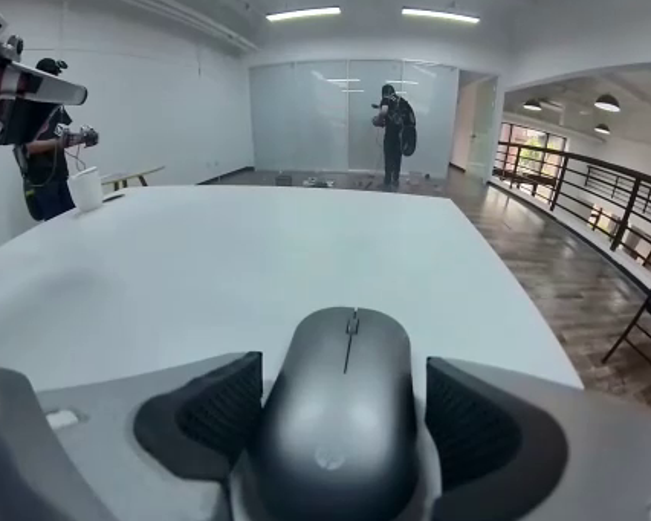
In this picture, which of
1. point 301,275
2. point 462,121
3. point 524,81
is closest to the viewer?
point 301,275

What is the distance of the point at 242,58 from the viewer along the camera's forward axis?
3506 millimetres

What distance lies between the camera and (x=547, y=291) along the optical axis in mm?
1133

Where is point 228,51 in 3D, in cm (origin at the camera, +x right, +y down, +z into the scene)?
(-182.8, -373.0, 314.8)

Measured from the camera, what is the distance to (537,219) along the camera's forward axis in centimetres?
223.3

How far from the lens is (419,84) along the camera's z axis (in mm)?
3327

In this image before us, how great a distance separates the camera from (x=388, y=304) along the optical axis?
0.534 ft

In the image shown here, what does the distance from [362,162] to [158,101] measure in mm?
3565

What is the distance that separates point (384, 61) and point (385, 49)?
0.737ft

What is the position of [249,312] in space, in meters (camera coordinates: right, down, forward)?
(-0.053, 0.036, 0.157)

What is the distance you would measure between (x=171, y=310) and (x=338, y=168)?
471.3cm

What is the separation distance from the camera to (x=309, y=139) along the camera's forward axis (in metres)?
4.255

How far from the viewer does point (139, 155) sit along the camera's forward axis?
233.7cm

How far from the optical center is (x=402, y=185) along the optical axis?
3490mm

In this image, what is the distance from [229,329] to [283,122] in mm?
4937

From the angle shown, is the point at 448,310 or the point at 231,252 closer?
the point at 448,310

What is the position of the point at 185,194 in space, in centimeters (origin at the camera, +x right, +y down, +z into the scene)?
(-27.8, -12.7, 41.4)

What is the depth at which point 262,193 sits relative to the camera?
15.83 inches

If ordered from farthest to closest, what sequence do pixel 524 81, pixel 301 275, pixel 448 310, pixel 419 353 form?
1. pixel 524 81
2. pixel 301 275
3. pixel 448 310
4. pixel 419 353

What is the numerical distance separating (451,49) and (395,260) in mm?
5008

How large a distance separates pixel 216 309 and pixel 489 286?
22.1cm

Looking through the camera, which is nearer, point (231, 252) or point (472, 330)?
point (472, 330)

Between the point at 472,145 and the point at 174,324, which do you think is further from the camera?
the point at 472,145
